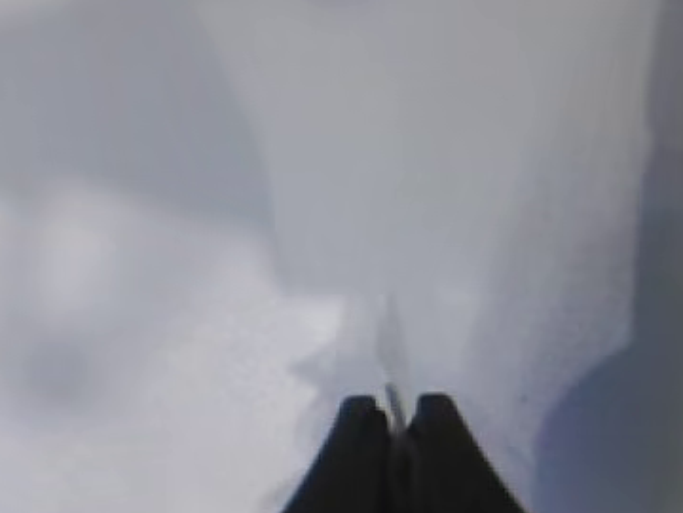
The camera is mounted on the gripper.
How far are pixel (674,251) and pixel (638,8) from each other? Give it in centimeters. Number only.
4.2
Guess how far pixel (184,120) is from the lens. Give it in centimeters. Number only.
15.3
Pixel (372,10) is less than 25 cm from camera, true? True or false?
true
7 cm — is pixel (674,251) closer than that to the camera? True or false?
false
